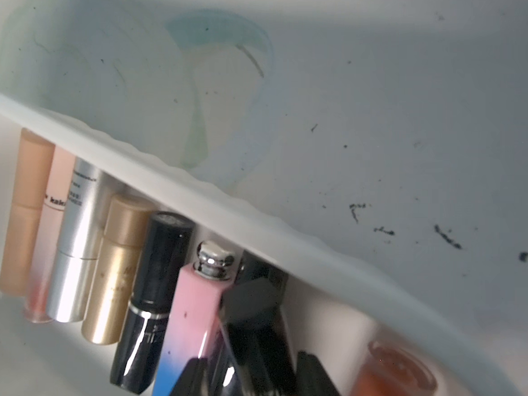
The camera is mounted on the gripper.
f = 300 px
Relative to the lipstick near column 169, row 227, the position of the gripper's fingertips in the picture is lower.
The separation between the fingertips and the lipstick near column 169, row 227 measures 5.9 centimeters.
